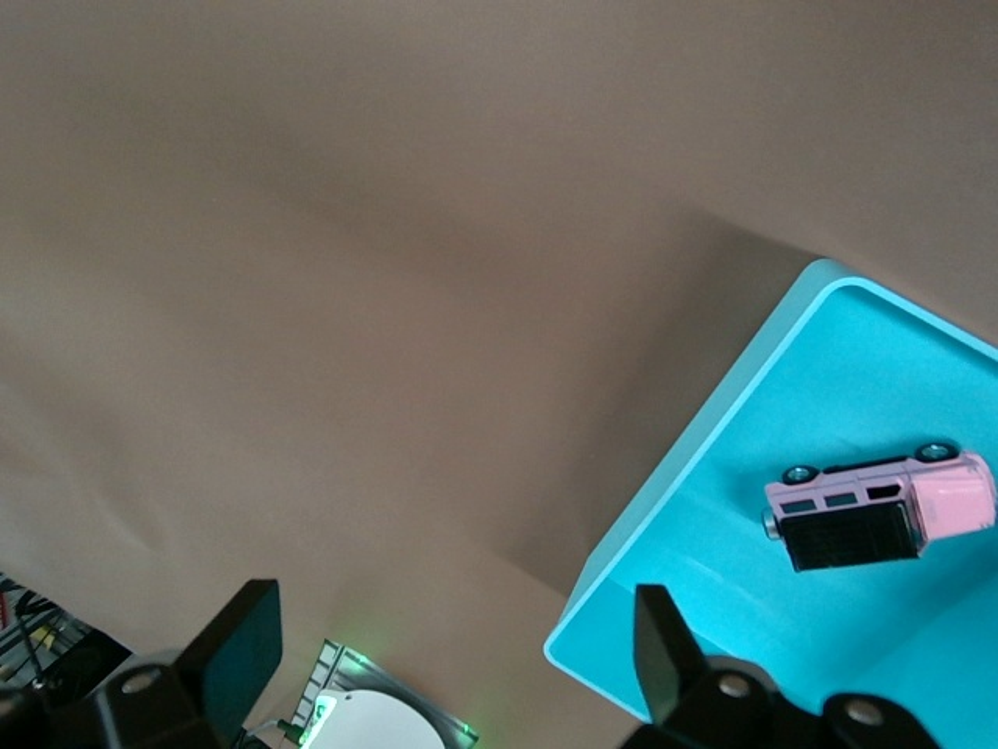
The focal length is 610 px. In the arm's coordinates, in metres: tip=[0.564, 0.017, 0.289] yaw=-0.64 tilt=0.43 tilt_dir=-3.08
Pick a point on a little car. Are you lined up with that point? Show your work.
Little car: at (878, 511)
Spot straight below the gripper: (619, 312)
Offset right in the image: about 0.170 m
Offset up in the image: about -0.096 m
Image right, in the arm's axes = (cos(yaw), sin(yaw)) = (cos(-0.64), sin(-0.64)) = (0.802, -0.597)
Image up, in the arm's axes = (-sin(yaw), cos(yaw)) = (0.597, 0.802)
Move = offset right * image right + offset up * image up = 0.170 * (0.802, -0.597) + (-0.096) * (0.597, 0.802) = (0.079, -0.178) m
Target = tip + move = (0.564, 0.017) + (0.079, -0.178) = (0.643, -0.161) m
Distance to move = sqrt(0.079^2 + (-0.178)^2) = 0.195 m
Lined up (within 0.02 m)? 0.195 >= 0.02, so no
